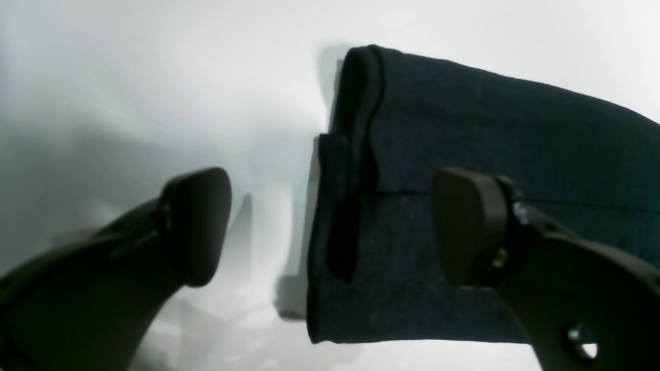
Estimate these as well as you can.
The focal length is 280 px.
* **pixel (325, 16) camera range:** 165 millimetres
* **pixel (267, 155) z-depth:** 160 millimetres
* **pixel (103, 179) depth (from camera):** 147 millimetres
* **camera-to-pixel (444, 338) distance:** 173 millimetres
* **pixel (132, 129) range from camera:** 149 millimetres
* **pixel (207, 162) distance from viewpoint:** 155 millimetres
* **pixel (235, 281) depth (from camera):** 157 millimetres
